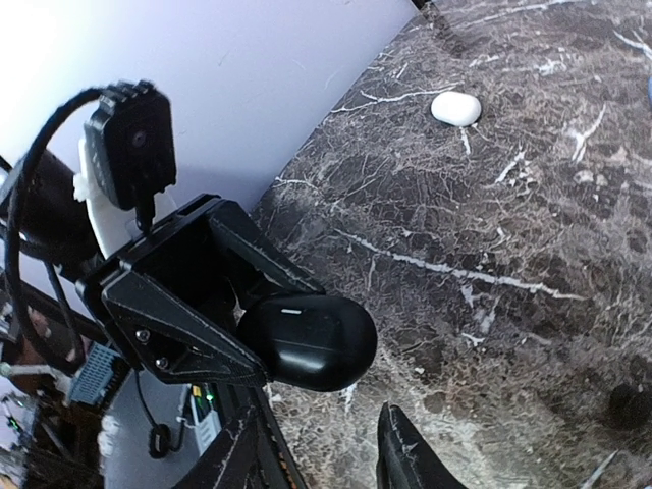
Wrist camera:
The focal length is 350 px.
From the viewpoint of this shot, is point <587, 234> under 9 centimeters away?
No
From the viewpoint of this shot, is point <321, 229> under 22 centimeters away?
No
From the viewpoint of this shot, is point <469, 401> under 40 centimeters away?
Yes
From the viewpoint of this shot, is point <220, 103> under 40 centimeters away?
No
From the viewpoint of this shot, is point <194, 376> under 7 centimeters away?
No
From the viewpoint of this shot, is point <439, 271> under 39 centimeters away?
Yes
